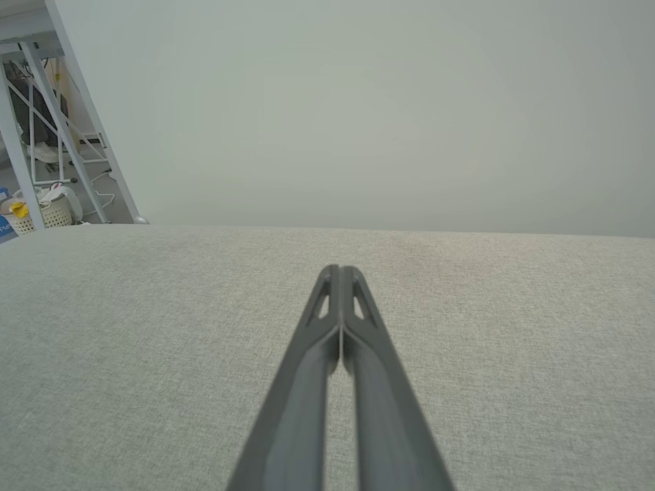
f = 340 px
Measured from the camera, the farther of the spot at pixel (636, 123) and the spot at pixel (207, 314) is the spot at pixel (636, 123).
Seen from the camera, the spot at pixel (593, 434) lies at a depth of 190 millimetres.
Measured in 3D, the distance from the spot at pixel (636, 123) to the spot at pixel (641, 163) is 58 millimetres.
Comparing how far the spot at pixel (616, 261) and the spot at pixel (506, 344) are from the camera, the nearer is the spot at pixel (506, 344).
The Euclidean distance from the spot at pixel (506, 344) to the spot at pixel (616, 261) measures 191 millimetres.
